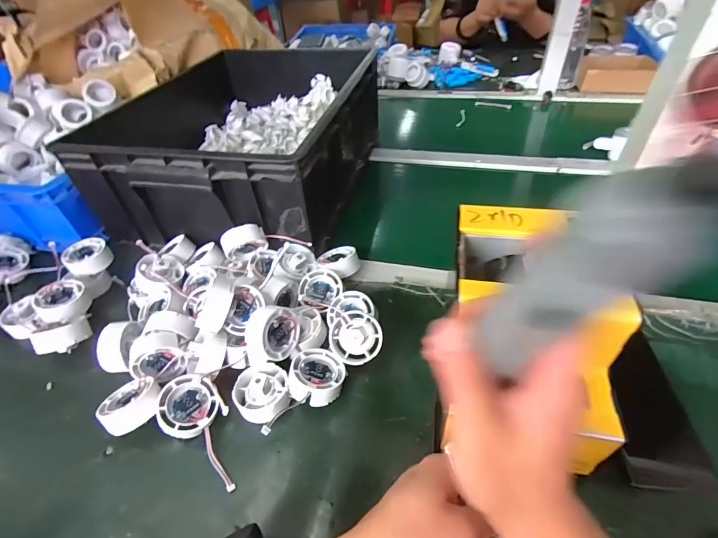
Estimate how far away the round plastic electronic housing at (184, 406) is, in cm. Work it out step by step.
Opposite edges: (157, 406), (220, 406)
Real size ≈ 6.1 cm
Size in pixels = 220 - 157 = 63 px
Focal length ≈ 370 px
Depth = focal length · real size / size in pixels = 370 · 6.1 / 63 = 35.8 cm
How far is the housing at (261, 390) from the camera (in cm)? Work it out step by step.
Opposite edges: (264, 363), (264, 424)
Real size ≈ 6.2 cm
Size in pixels = 424 - 363 = 61 px
Depth = focal length · real size / size in pixels = 370 · 6.2 / 61 = 37.6 cm
